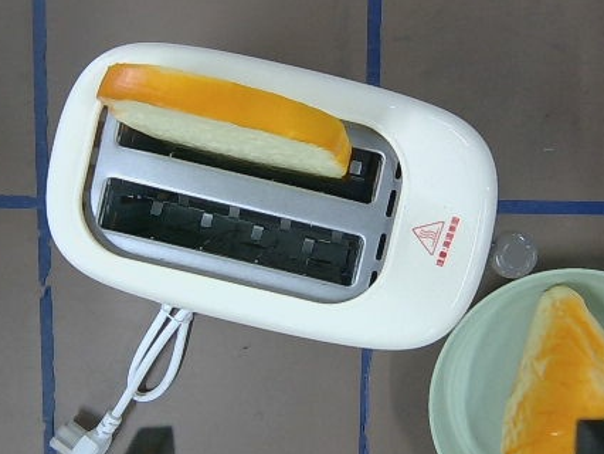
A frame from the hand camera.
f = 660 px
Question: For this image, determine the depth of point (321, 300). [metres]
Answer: around 0.325 meters

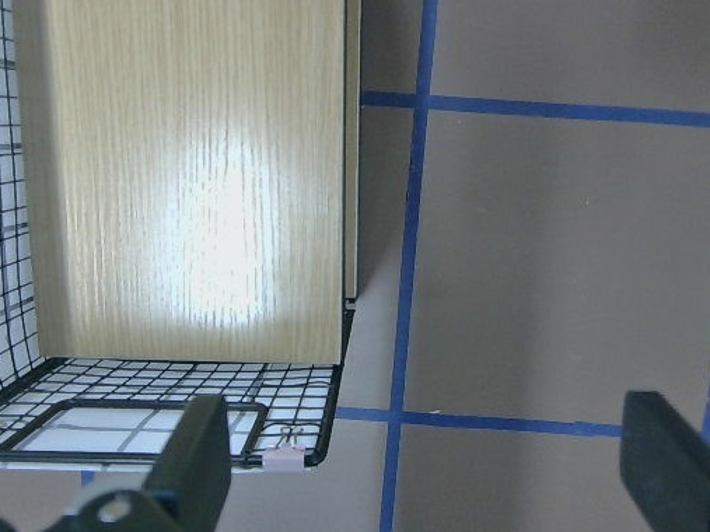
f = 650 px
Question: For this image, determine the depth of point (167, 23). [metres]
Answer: around 0.400 meters

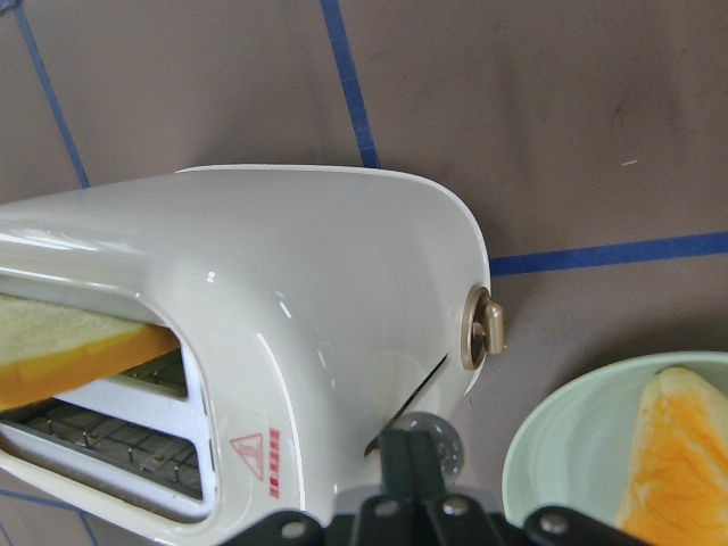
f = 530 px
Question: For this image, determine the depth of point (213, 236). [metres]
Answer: around 0.162 meters

